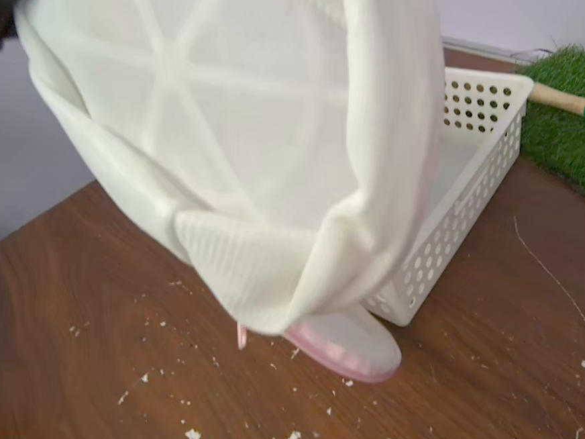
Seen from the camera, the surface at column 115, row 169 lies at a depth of 16.7 cm.
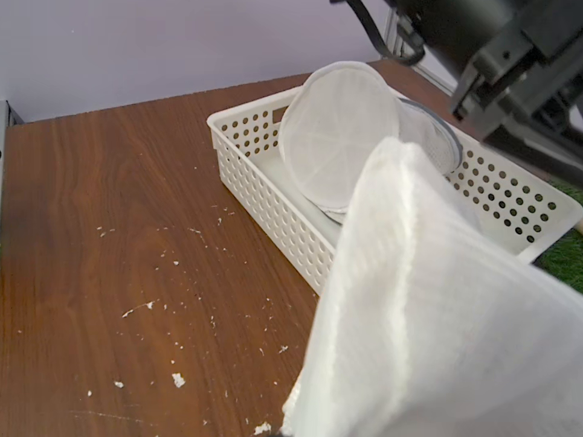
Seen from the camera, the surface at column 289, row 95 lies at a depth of 52.9 cm.
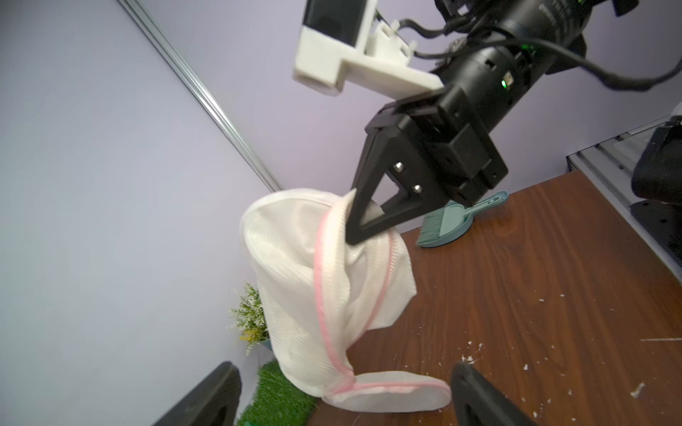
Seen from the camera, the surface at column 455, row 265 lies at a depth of 48.7 cm.
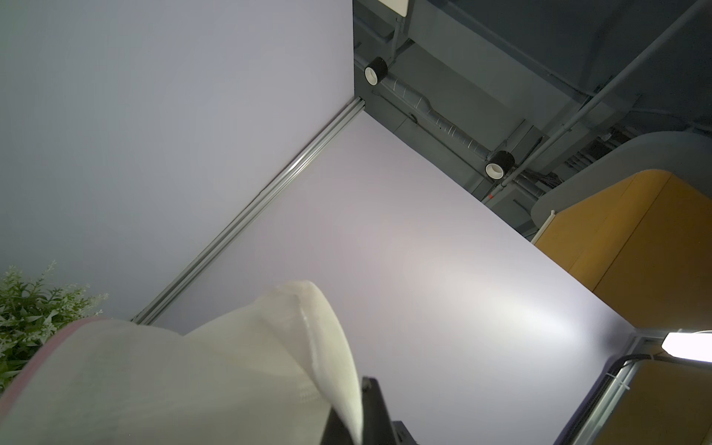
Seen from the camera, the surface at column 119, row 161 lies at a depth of 39.3 cm.
